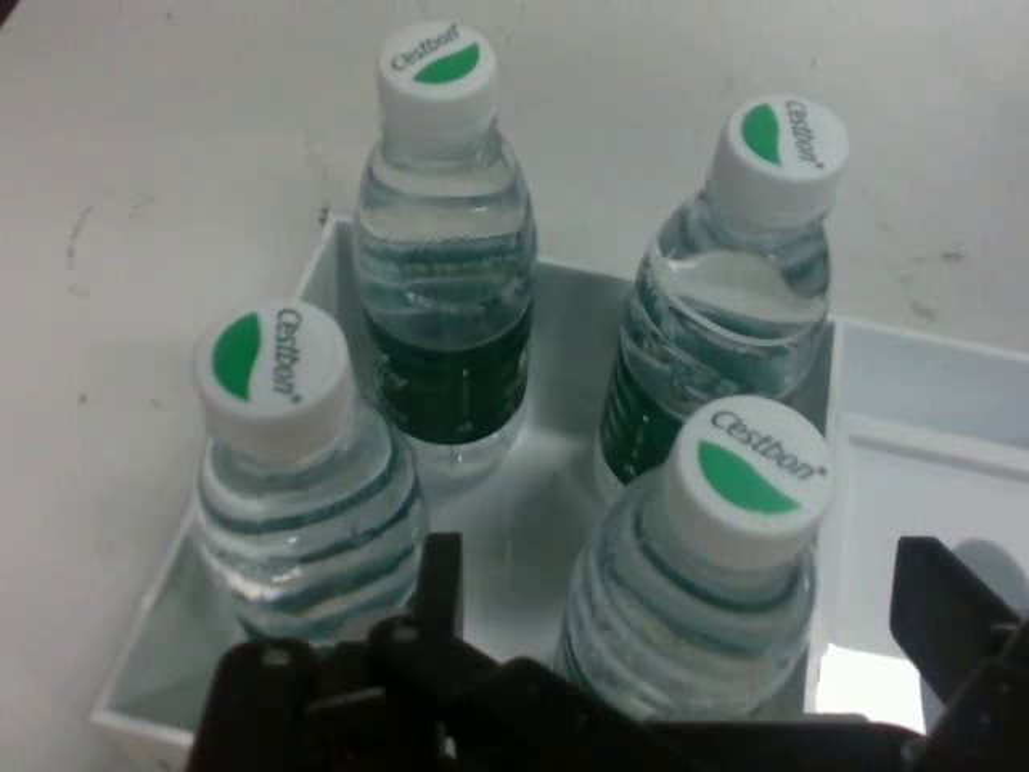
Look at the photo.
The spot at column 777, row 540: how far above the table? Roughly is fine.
approx. 19 cm
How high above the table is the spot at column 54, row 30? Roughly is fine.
approx. 0 cm
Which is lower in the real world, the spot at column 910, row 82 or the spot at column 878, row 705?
the spot at column 910, row 82
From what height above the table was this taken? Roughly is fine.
approx. 36 cm
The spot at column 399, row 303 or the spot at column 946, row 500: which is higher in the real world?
the spot at column 399, row 303
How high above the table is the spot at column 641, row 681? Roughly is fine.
approx. 13 cm
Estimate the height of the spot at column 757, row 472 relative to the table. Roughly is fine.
approx. 19 cm
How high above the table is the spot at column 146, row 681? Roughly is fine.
approx. 6 cm
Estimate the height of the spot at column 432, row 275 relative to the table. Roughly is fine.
approx. 13 cm
